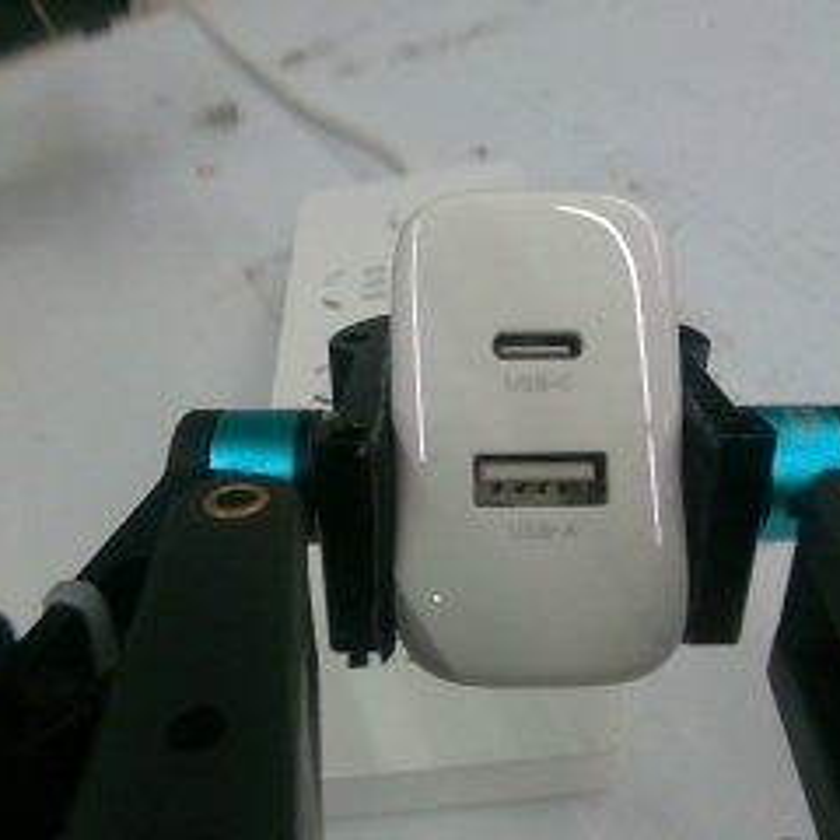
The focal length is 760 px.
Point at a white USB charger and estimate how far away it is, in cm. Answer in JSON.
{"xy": [537, 460], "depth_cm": 9.1}
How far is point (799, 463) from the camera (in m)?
0.088
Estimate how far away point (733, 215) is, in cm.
29.4
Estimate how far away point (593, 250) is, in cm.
9.7
